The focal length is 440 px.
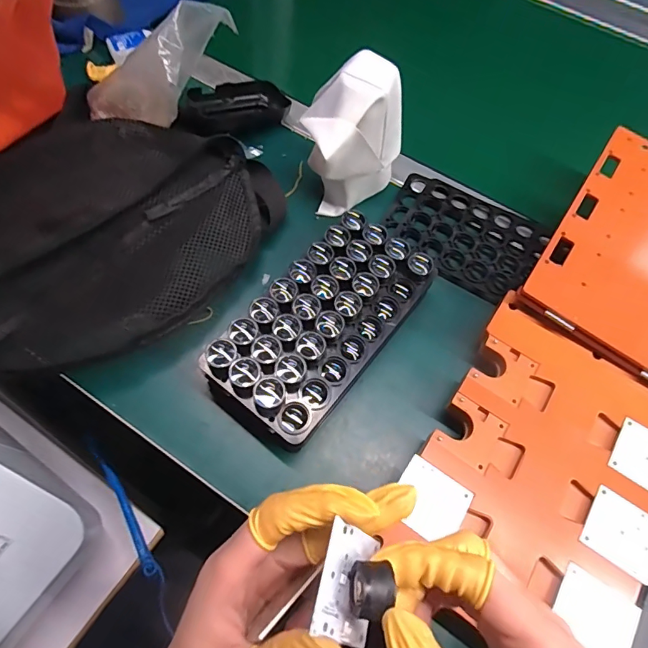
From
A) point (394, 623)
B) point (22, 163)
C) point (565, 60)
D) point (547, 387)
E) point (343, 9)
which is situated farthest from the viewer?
point (343, 9)

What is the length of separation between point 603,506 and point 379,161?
1.076 feet

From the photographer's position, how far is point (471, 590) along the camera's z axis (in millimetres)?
184

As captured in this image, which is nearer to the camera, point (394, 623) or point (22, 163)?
point (394, 623)

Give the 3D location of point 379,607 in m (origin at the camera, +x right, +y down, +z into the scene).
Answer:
(0.022, 0.112, 0.173)

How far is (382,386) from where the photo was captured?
37.2 cm

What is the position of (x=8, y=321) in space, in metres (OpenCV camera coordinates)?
(-0.257, -0.002, 0.359)

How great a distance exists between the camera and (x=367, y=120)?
373mm

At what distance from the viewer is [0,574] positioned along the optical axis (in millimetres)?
384

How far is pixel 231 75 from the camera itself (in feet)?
1.765

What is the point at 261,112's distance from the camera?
498 millimetres

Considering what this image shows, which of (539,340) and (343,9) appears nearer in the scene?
(539,340)

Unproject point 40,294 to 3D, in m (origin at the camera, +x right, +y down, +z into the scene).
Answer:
(-0.236, -0.025, 0.367)

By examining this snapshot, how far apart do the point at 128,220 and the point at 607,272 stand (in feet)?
1.353

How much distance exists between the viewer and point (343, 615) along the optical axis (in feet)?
0.605

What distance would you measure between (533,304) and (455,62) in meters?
0.652

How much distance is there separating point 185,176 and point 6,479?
31.1 cm

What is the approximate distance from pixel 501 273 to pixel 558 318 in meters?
0.082

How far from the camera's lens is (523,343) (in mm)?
362

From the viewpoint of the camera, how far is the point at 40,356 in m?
0.358

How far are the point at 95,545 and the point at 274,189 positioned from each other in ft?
1.358

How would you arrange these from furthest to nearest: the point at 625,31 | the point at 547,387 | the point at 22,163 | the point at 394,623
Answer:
the point at 625,31, the point at 22,163, the point at 547,387, the point at 394,623

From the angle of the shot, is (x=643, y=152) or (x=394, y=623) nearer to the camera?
(x=394, y=623)
